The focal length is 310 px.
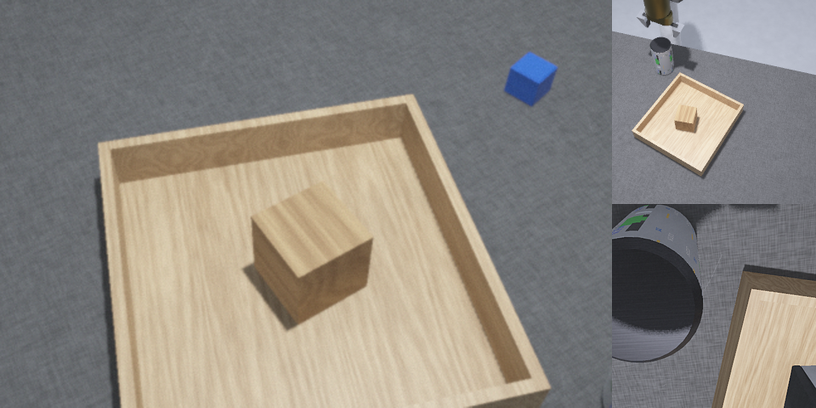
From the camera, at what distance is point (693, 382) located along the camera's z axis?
0.315 metres

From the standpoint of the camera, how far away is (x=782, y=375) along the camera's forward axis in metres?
0.314

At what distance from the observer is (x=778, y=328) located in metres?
0.291

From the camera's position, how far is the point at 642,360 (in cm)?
15.5

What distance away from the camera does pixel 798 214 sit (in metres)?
0.251

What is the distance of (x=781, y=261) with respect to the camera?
0.877 ft

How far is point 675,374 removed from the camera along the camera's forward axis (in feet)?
1.015

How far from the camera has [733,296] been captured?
27.8 cm

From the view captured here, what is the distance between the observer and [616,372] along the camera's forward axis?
304 millimetres

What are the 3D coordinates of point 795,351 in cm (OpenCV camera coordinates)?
(7.5, 4.2, 30.4)
